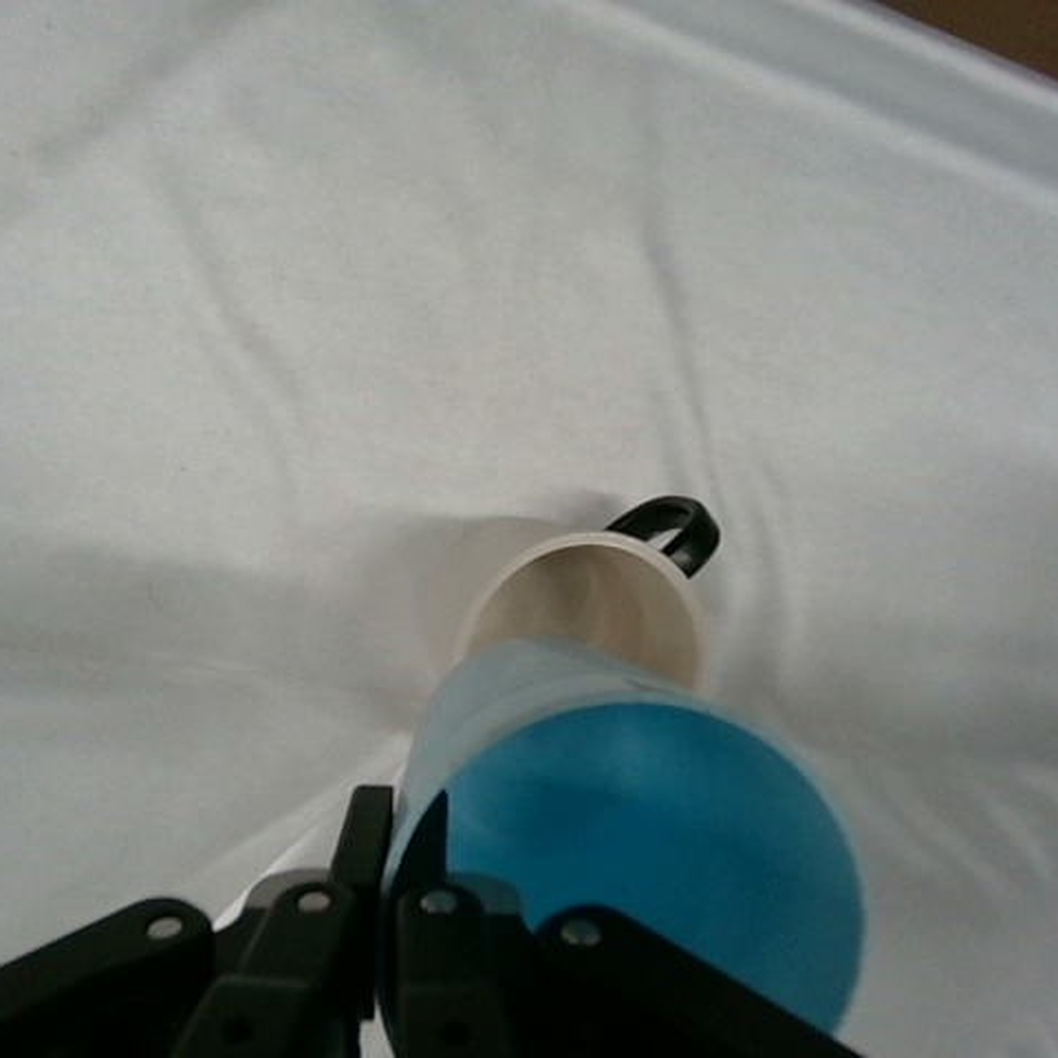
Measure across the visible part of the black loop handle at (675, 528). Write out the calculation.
True size ≈ 3.4 cm
Endpoints: (638, 506), (713, 551)
Apparent size = sqrt((713 - 638)^2 + (551 - 506)^2) = 87 px
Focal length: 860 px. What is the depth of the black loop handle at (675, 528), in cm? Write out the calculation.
Distance from the camera = focal length * true size / apparent size = 860 * 3.4 / 87 = 33.6 cm
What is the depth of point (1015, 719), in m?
0.439
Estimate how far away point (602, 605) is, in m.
0.356
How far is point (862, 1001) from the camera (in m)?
0.444
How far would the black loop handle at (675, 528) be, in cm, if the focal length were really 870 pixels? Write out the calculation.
Distance from the camera = focal length * true size / apparent size = 870 * 3.4 / 87 = 34.0 cm
